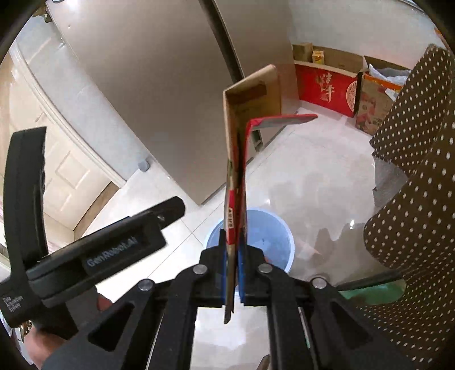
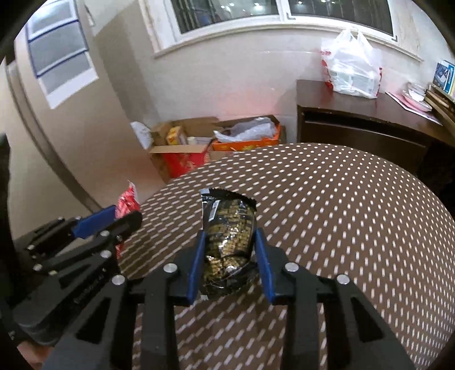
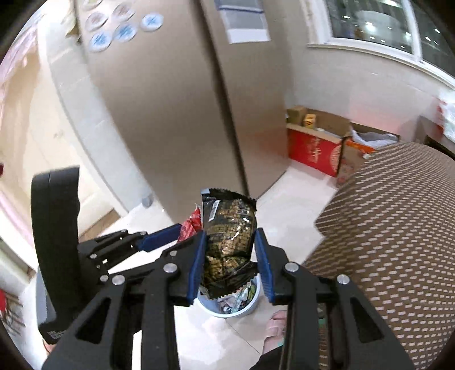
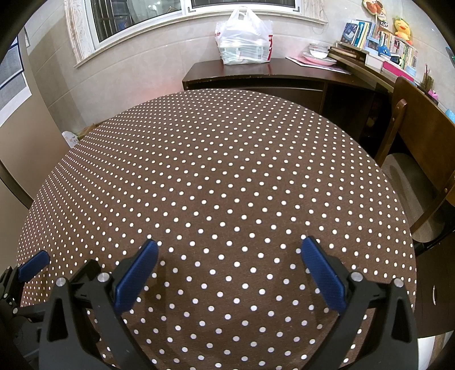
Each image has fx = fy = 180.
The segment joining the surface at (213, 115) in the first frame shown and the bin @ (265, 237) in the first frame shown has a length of 47.7 cm.
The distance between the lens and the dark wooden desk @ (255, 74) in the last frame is 53.0 cm.
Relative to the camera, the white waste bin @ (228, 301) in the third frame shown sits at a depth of 61.8 cm.
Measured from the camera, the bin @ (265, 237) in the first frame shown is 57.2 cm away.
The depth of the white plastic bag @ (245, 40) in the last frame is 54.7 cm.
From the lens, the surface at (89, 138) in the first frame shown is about 88.2 cm away.
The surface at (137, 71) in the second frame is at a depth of 90.5 cm.
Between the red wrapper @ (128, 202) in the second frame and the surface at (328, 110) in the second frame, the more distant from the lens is the surface at (328, 110) in the second frame.
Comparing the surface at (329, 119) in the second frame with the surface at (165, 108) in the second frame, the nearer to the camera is the surface at (329, 119) in the second frame.
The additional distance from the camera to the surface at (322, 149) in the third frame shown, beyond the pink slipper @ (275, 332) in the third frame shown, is 57.8 cm.
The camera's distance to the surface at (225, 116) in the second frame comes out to 103.2 cm.
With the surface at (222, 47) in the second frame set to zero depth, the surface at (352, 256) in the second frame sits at -58.0 cm.
